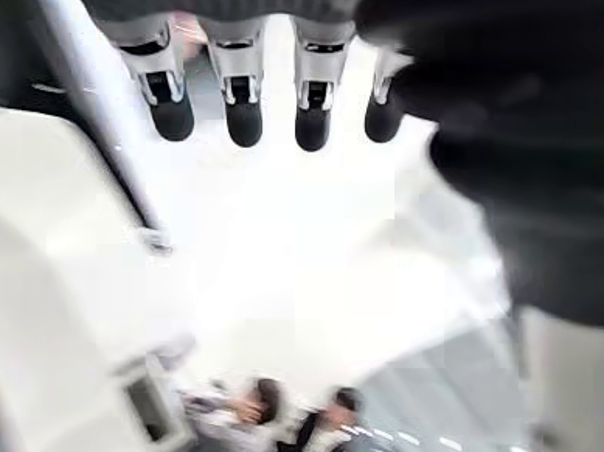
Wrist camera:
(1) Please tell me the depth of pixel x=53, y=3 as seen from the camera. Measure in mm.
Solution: 268 mm
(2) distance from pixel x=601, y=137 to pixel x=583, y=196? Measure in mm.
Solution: 9 mm
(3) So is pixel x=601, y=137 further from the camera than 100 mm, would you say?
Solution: no
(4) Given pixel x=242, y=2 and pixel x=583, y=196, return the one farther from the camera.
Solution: pixel x=242, y=2
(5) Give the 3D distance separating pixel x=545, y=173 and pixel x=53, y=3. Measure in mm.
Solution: 288 mm
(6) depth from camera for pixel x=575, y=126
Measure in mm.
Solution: 61 mm
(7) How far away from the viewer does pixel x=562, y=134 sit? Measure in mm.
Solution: 63 mm
